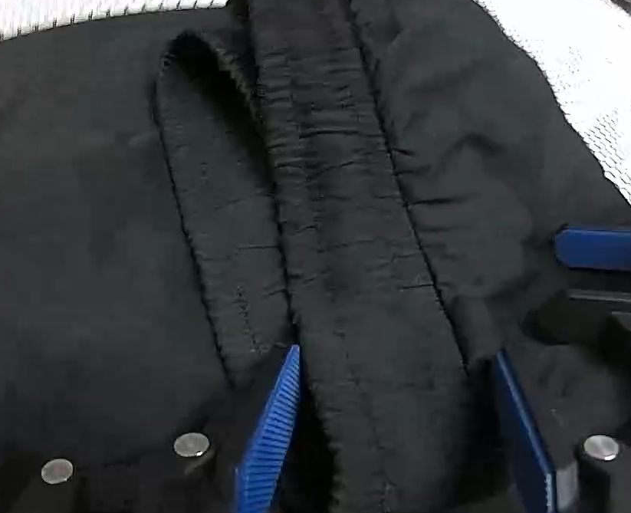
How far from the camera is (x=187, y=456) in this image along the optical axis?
0.08m

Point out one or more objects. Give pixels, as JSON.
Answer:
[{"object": "elastic waistband", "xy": [333, 182]}]

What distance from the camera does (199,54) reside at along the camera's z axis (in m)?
0.18

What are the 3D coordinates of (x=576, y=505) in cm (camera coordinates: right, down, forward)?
(4.2, 4.3, 6.3)

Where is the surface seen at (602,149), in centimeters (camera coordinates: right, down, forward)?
(21.4, -8.1, 30.6)

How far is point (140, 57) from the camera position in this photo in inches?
7.57

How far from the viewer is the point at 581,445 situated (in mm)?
72

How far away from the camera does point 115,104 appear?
17.6 centimetres

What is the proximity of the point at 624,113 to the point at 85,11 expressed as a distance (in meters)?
0.44

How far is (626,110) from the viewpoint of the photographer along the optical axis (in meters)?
0.36

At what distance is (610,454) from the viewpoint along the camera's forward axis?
0.224 feet

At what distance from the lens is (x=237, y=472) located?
0.242 feet

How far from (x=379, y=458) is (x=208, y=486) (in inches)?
2.29
